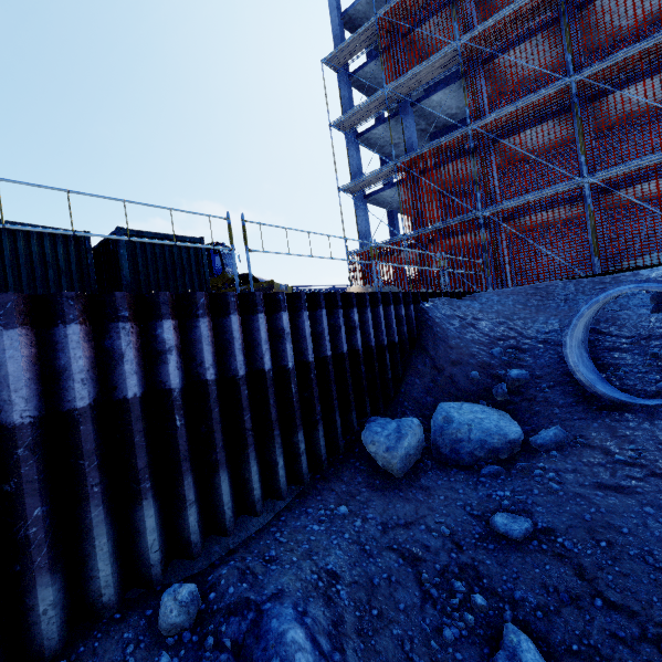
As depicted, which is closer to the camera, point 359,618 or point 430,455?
point 359,618

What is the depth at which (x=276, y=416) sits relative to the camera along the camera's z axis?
5.64 m

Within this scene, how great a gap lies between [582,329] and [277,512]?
6.92 metres

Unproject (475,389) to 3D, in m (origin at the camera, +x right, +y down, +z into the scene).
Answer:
(3.21, 1.30, 7.88)

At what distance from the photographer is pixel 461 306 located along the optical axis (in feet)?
34.2

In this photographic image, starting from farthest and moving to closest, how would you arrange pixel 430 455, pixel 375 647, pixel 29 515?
pixel 430 455 > pixel 375 647 > pixel 29 515

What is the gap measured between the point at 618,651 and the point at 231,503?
14.4 feet

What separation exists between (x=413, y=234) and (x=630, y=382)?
14.3m

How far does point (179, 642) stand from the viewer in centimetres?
348

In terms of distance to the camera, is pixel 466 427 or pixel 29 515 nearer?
pixel 29 515

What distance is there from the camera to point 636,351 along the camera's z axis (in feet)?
23.6

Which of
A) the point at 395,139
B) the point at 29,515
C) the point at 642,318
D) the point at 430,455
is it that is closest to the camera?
the point at 29,515

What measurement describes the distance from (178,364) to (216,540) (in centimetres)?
243

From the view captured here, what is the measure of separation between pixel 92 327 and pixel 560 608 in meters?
5.88

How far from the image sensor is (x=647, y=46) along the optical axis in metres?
12.6

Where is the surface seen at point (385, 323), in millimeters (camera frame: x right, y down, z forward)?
(1303, -184, 8563)

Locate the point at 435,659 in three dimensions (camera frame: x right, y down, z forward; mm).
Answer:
(1044, 3271, 3530)

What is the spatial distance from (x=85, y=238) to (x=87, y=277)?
3.36 feet

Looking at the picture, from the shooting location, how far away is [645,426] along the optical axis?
5479mm

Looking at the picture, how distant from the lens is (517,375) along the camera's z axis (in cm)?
774

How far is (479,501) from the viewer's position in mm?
5153

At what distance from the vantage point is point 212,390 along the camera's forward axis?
191 inches

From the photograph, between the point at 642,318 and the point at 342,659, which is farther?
the point at 642,318
